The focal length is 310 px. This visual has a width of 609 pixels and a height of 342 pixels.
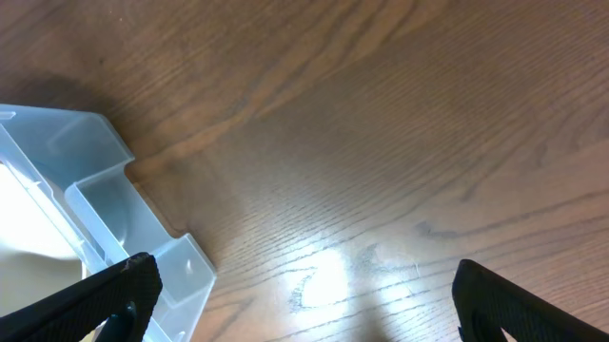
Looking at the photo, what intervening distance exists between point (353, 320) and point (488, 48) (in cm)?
31.9

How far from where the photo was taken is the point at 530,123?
29.6cm

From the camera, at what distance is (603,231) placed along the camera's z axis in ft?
1.017

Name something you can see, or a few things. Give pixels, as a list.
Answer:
- clear container (143, 233)

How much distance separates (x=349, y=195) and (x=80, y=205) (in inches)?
9.54

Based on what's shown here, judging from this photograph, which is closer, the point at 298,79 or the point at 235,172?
the point at 298,79

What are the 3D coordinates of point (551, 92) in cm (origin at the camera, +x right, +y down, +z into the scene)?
(23.6, -7.3, 28.9)

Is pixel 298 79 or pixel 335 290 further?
pixel 335 290

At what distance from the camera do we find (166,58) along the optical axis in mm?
316

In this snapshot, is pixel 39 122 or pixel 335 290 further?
pixel 335 290

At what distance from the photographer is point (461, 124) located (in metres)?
0.303

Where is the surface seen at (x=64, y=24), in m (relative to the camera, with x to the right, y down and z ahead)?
(-0.247, -0.152, 0.318)

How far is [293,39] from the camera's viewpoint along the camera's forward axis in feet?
0.988

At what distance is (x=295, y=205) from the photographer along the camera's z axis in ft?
1.100

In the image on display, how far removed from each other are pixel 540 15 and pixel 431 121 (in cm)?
13.1

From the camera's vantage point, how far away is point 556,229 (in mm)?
314

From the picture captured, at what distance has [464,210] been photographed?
0.319 meters

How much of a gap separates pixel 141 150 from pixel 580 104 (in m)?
0.445
